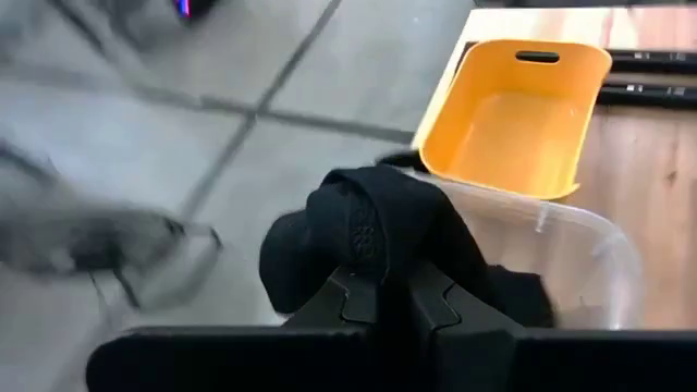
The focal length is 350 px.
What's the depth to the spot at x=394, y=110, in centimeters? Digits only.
167.5
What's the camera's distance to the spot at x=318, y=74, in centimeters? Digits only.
199.2
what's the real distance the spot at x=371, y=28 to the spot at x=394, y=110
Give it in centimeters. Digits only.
71.6
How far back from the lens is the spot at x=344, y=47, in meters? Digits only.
2.057
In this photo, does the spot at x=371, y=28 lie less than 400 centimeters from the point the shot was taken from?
yes
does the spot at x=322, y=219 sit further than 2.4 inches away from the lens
yes
